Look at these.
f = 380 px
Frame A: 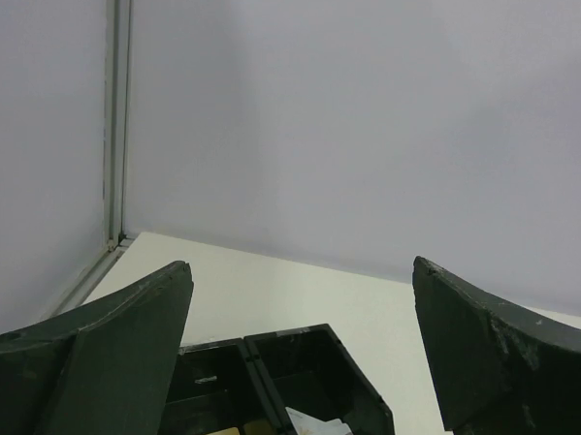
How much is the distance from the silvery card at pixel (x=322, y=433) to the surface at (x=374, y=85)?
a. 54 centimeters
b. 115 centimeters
a.
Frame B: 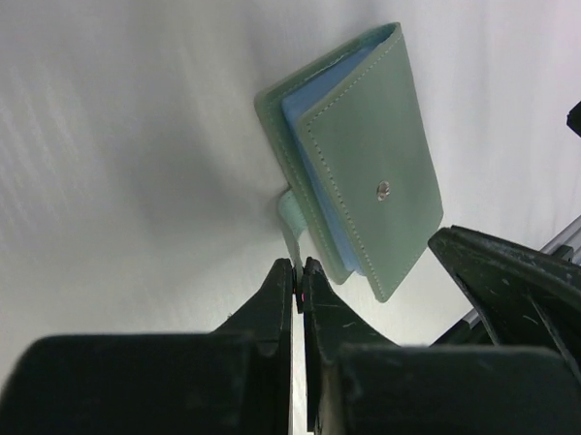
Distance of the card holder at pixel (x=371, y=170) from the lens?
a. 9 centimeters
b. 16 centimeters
b.
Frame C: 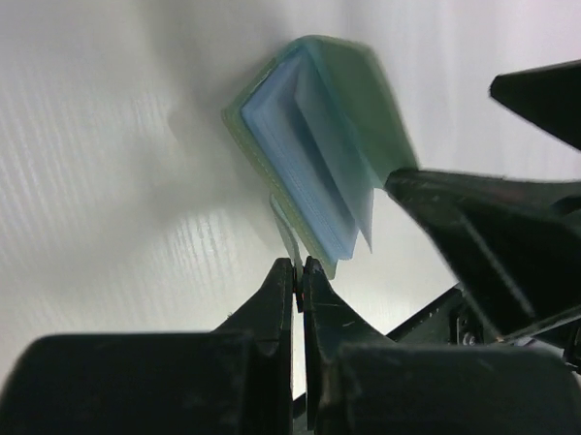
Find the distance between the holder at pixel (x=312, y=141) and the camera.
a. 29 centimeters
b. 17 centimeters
b.
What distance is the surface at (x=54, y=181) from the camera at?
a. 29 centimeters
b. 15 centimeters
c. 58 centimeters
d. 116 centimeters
b.
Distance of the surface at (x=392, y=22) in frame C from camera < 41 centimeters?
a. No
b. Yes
b.
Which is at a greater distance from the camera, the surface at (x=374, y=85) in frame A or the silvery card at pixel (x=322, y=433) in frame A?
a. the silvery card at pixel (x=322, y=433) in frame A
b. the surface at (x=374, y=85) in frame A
b.
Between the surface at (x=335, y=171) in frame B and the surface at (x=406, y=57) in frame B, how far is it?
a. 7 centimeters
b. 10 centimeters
a.
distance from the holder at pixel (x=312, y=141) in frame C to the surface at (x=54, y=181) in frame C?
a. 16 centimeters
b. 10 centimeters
b.
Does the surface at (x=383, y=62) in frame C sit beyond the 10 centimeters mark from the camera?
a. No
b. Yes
b.
